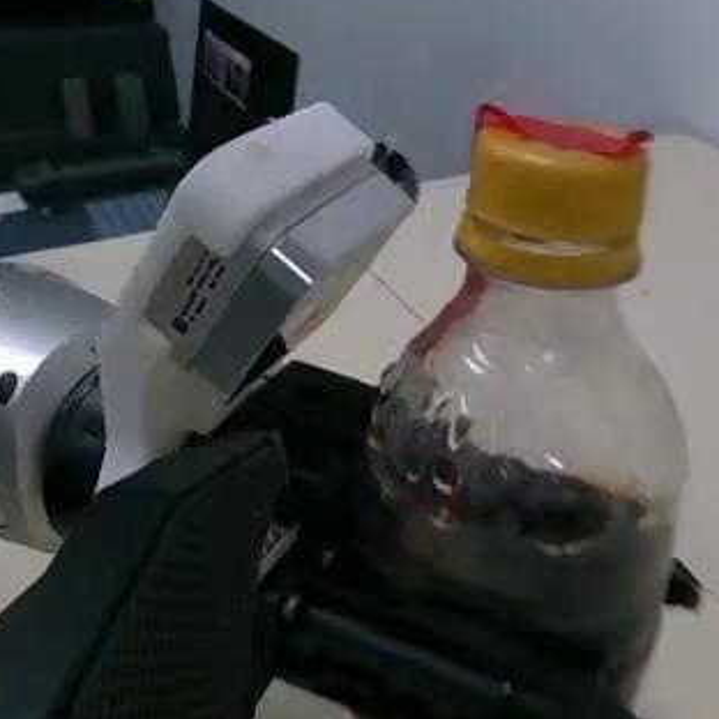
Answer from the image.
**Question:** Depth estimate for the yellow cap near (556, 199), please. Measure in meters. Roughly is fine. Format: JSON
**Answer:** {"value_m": 0.13}

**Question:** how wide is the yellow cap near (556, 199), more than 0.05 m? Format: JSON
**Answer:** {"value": false}

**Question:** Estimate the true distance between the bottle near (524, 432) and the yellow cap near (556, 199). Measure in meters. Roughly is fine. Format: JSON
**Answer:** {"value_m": 0.04}

